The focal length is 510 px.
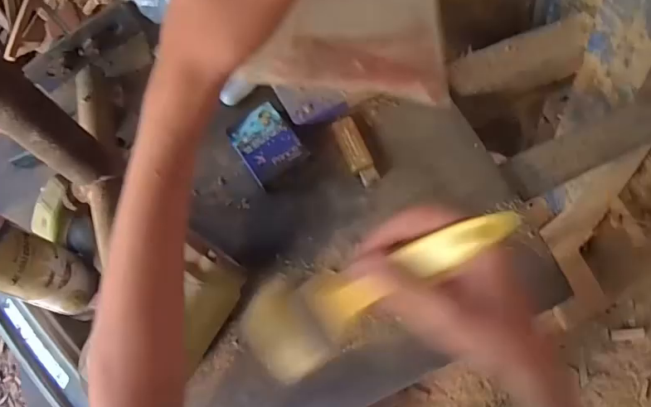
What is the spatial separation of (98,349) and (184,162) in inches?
4.27

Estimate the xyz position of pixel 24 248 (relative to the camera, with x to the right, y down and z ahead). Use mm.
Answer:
(-286, 29, 423)

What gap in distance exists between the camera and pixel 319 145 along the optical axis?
0.546 meters

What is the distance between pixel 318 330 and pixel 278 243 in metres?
0.214

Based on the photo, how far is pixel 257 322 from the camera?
0.334 m

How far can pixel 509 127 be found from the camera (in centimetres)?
93.4

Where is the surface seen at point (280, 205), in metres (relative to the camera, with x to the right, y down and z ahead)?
(-0.047, 0.002, 0.533)

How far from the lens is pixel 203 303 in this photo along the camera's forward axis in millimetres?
427

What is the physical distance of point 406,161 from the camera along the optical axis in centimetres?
52.9

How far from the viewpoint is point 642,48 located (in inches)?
17.77

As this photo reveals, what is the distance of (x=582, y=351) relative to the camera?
3.739 ft

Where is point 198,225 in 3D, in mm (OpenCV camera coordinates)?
(-139, 21, 547)

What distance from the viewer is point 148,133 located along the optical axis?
22.2 cm

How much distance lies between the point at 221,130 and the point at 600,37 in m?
0.455

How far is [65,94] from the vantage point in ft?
1.452
